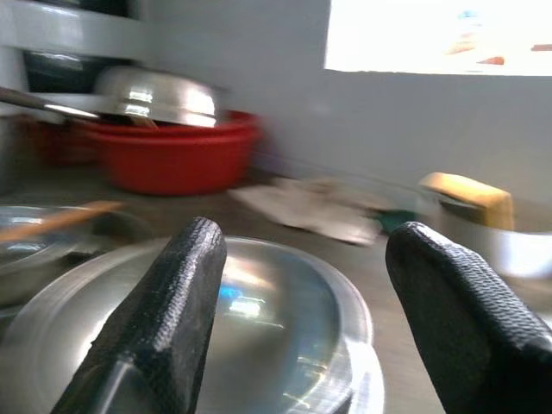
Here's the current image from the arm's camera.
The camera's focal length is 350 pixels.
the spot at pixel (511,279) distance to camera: 32.6 centimeters
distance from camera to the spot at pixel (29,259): 27.0 centimeters
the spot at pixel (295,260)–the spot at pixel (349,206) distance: 29.5 centimeters
